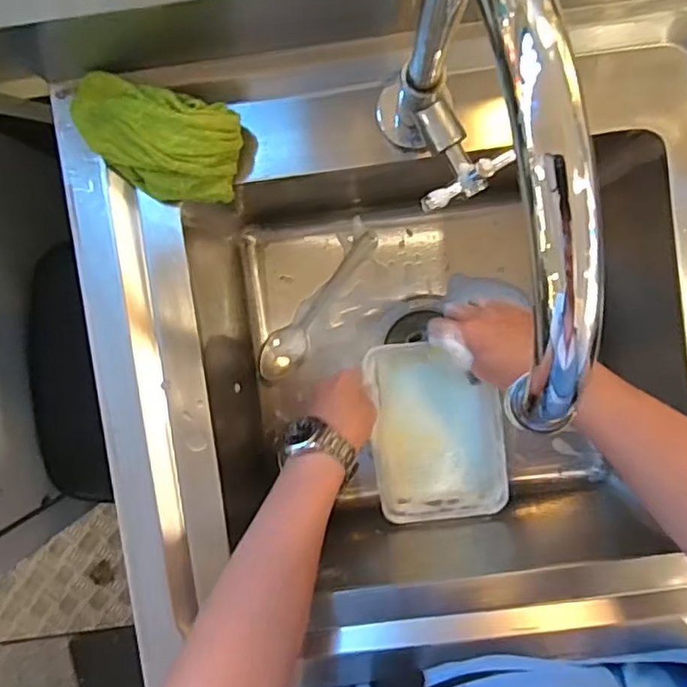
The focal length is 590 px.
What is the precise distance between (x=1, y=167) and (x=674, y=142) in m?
0.769

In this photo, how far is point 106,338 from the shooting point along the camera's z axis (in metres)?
0.433

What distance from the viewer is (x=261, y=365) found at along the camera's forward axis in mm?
615

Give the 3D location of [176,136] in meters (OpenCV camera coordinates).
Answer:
(-0.109, -0.136, 0.393)

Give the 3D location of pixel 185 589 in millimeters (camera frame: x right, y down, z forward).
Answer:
(-119, 186, 454)

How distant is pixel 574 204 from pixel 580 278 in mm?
19

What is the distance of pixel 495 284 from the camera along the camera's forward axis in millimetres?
612

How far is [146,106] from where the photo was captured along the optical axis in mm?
392

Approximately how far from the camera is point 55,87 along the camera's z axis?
0.425 meters

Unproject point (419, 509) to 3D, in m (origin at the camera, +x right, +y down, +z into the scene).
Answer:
(0.074, 0.162, 0.575)

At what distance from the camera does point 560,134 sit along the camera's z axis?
13.7 cm

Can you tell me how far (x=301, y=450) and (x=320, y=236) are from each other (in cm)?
26.7

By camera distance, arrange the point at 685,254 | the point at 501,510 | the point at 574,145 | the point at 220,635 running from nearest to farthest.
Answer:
the point at 574,145 < the point at 220,635 < the point at 685,254 < the point at 501,510

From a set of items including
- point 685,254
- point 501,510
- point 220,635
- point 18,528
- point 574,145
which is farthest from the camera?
point 18,528

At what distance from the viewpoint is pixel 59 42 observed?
1.400 ft

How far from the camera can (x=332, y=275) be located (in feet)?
2.074

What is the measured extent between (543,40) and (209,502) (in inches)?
15.42

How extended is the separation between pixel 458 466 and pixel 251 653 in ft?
1.031

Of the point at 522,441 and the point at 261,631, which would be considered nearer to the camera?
the point at 261,631

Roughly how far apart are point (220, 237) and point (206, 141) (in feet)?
0.500

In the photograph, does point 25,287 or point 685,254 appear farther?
point 25,287

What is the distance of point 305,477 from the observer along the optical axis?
0.423 metres

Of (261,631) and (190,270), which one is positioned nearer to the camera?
(261,631)
